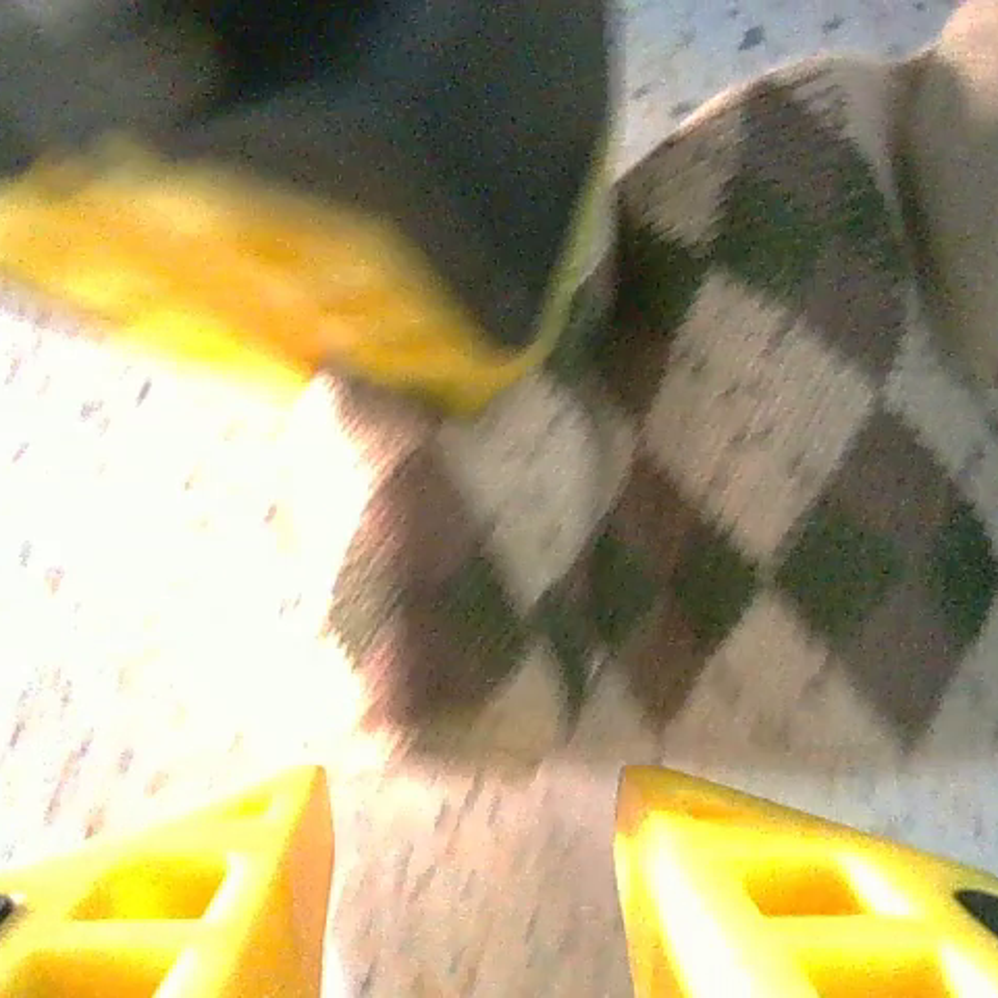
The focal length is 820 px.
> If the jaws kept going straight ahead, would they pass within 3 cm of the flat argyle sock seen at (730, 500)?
No
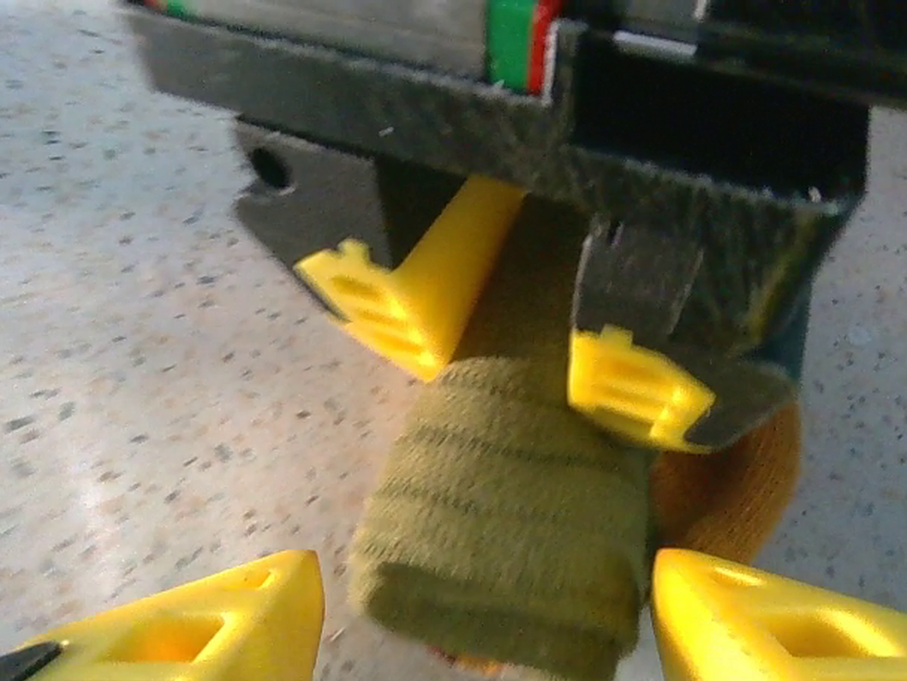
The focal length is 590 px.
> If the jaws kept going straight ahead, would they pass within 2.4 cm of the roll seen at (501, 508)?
Yes
